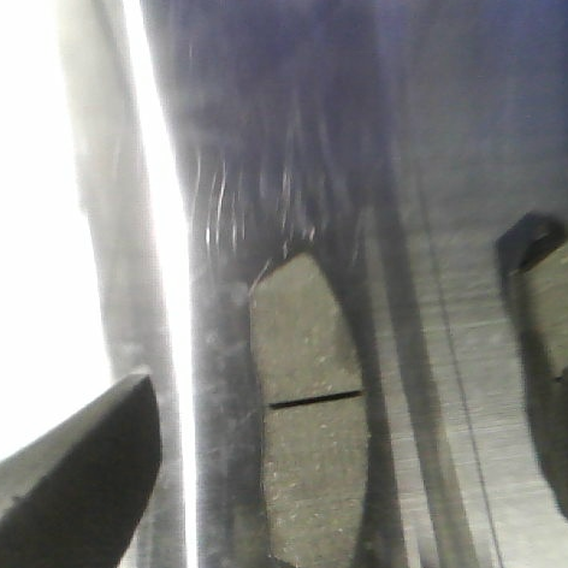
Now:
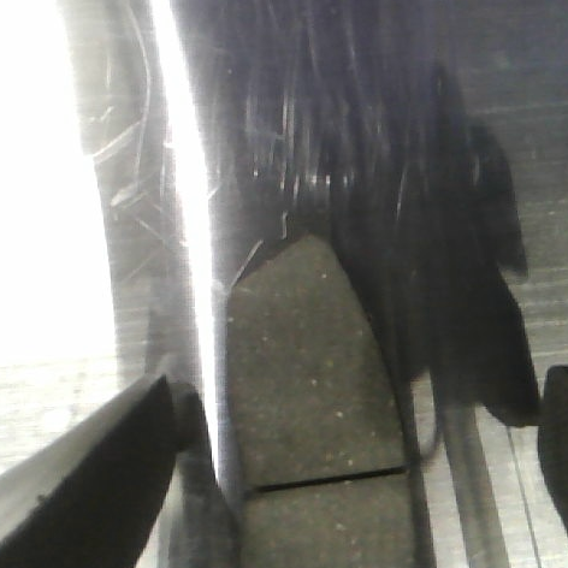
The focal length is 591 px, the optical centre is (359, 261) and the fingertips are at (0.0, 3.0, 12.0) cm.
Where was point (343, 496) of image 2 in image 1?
[325, 408]
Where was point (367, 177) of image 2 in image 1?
[336, 220]
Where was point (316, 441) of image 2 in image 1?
[309, 375]
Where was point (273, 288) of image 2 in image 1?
[280, 285]
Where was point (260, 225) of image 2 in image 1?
[270, 249]
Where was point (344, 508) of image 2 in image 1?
[326, 415]
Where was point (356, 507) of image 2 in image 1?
[333, 414]
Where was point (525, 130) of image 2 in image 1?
[434, 191]
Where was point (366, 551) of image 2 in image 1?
[339, 441]
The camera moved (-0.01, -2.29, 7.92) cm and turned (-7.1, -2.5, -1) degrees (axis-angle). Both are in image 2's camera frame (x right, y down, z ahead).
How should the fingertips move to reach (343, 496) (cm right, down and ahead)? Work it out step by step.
In image 1: (325, 408)
Lens distortion: small
Without the rotation = (325, 408) rotated by (7.1, 2.5, 1) degrees = (349, 332)
Shift in y = 332 - 496 = -164 px
Pixels from centre = 332 - 261 = 71 px
Depth = (focal length × move down - pixels from centre × move ahead) / shift = (591 × (-2.29) - 71 × 7.92) / (-164) = (-1353.39 - 562.32) / (-164) = -1915.71 / (-164) = 11.7 cm
Right of the camera = (x - centre x) × depth / focal length = (343 - 359) × 11.7 / 591 = -0.3 cm
Down from the camera = (y - centre y) × depth / focal length = (496 - 261) × 11.7 / 591 = 4.7 cm
Offset = (right, down, depth) - fingertips = (-0.3, 4.7, 11.7) - (0.0, 3.0, 12.0) = (-0.3, 1.7, -0.3) cm
Between the fingers? maybe
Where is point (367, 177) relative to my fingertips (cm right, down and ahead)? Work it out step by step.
In image 1: (336, 220)
Lens distortion: small
Without the rotation = (336, 220) rotated by (7.1, 2.5, 1) degrees = (363, 145)
Shift in y = 145 - 177 = -32 px
Pixels from centre = 145 - 261 = -116 px
Depth = (focal length × move down - pixels from centre × move ahead) / shift = (591 × (-2.29) - (-116) × 7.92) / (-32) = (-1353.39 - (-918.72)) / (-32) = -434.67 / (-32) = 13.6 cm
Right of the camera = (x - centre x) × depth / focal length = (367 - 359) × 13.6 / 591 = 0.2 cm
Down from the camera = (y - centre y) × depth / focal length = (177 - 261) × 13.6 / 591 = -1.9 cm
Offset = (right, down, depth) - fingertips = (0.2, -1.9, 13.6) - (0.0, 3.0, 12.0) = (0.2, -4.9, 1.6) cm
Between the fingers? no
